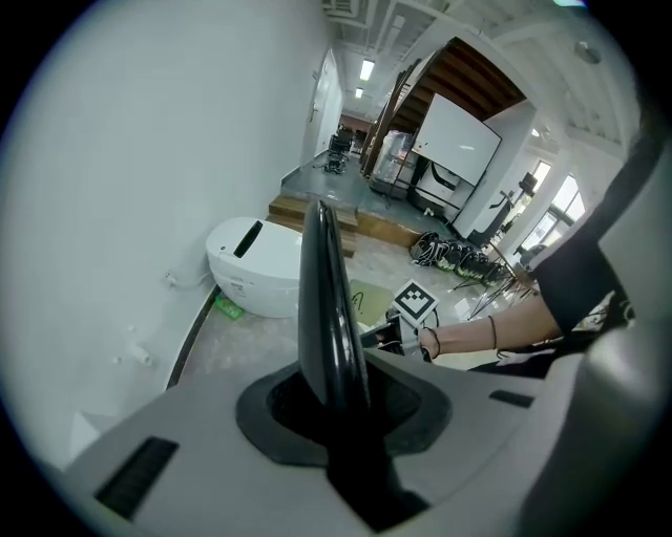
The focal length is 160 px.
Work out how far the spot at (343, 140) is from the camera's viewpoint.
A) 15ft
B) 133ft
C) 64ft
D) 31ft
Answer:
A
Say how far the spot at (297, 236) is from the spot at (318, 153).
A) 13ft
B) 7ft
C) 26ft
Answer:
A
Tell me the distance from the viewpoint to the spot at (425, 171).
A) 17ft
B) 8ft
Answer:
B
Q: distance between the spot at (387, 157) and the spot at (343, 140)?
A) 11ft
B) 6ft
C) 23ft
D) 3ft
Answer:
A
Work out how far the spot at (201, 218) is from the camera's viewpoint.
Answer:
2ft
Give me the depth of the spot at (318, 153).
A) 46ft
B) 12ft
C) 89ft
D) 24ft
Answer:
B
